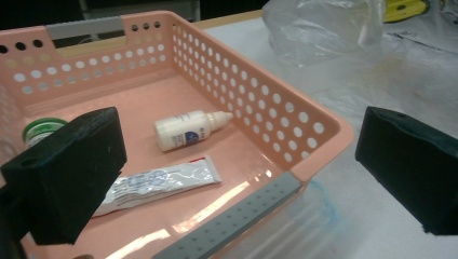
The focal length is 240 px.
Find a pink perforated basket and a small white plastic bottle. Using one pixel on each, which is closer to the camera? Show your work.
Pink perforated basket: at (172, 73), depth ≈ 34.9 cm
Small white plastic bottle: at (186, 127), depth ≈ 22.8 cm
Compare the depths: 22.8 < 34.9
Answer: small white plastic bottle
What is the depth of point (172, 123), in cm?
22.6
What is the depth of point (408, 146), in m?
0.065
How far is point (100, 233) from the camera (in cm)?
17.6
